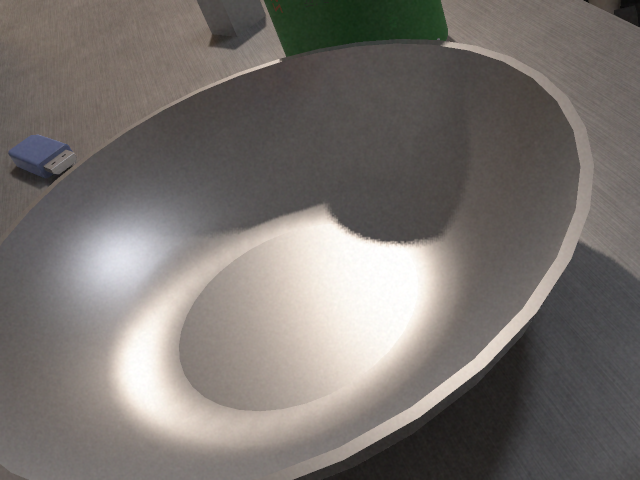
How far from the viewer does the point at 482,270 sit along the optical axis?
212 millimetres

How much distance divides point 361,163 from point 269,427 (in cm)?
10.5

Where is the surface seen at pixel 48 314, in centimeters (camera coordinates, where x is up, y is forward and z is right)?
(-2.3, 24.1, -8.5)

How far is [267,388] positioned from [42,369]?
6.7 cm

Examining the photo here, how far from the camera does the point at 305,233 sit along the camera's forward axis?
0.860 ft

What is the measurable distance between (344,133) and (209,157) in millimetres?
51

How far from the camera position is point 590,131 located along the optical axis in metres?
0.259

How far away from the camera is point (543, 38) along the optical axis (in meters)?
0.317

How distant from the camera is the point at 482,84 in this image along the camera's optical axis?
236 millimetres

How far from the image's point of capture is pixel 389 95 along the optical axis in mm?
265

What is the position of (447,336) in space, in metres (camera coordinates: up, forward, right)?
(-0.025, 0.202, 0.034)

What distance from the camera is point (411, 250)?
0.778 feet

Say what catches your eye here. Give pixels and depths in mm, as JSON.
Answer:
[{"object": "bowl", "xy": [287, 266], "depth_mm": 252}]

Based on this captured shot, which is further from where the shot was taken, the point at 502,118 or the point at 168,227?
the point at 168,227

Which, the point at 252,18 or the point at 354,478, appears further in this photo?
the point at 252,18

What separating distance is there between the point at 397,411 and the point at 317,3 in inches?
6.98

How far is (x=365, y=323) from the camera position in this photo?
8.65 inches

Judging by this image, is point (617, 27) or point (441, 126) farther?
point (617, 27)
